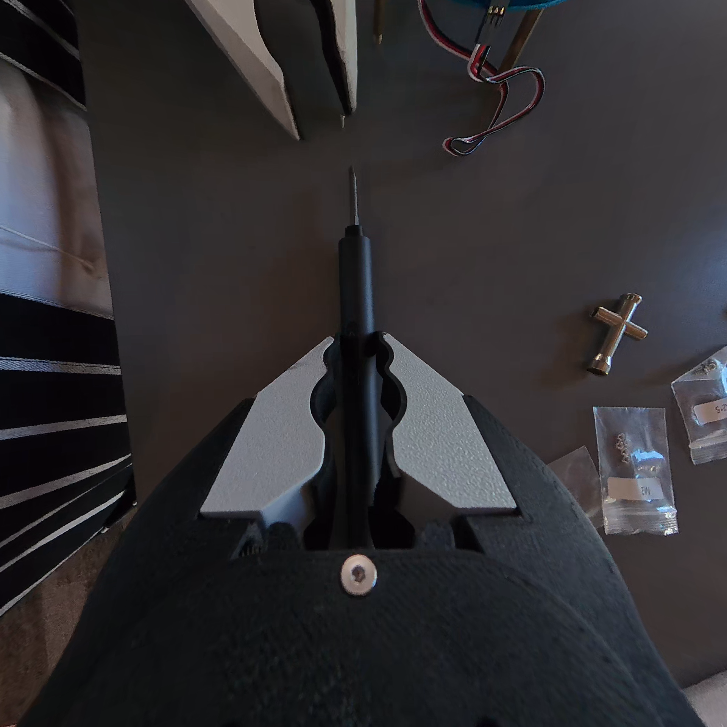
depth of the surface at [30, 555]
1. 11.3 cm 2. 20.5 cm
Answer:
2. 20.5 cm
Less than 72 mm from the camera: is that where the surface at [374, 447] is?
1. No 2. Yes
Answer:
1. No
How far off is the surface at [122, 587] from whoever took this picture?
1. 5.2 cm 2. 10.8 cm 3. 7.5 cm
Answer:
1. 5.2 cm
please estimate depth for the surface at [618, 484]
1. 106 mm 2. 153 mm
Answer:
2. 153 mm
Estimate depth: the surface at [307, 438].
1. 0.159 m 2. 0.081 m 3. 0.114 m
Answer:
2. 0.081 m
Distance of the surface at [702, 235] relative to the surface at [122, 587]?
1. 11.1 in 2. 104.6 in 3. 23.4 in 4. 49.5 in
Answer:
1. 11.1 in
